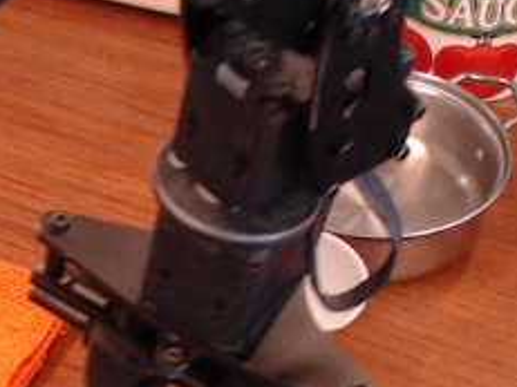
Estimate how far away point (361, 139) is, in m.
0.299
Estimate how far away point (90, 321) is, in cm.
37.3
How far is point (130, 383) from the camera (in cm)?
37.2
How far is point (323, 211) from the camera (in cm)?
34.9
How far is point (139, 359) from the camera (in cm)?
36.7
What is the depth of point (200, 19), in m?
0.301
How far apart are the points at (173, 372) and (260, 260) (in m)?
0.059
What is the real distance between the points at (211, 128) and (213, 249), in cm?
3.2
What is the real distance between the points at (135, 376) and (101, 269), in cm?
3.5
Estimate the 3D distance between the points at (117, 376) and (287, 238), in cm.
7.6
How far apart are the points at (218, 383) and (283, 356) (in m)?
0.023
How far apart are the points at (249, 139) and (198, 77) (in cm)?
1.9
